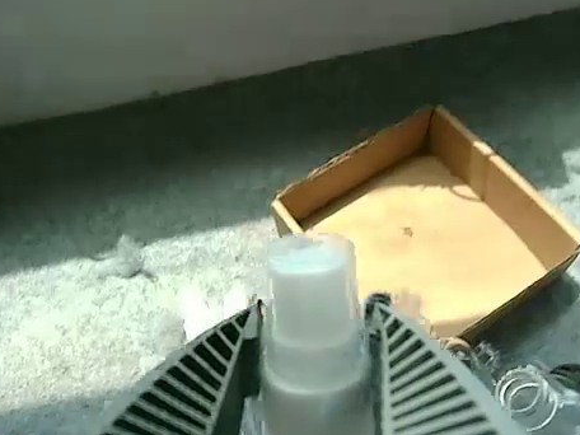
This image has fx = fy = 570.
* **point (218, 154) depth estimate:** 19.4 in.
* **true distance point (171, 111) to point (213, 321):** 8.3 in.
* **point (213, 321) z distance from camera:** 16.1 in.
* **point (562, 138) depth from viewpoint:** 18.8 in.
* **est. distance point (347, 192) to point (218, 154):** 4.6 in.
* **point (171, 111) depth value:** 20.5 in.
* **depth reading for point (347, 192):** 18.1 in.
* **direct distance point (209, 251)–point (562, 138):** 11.9 in.
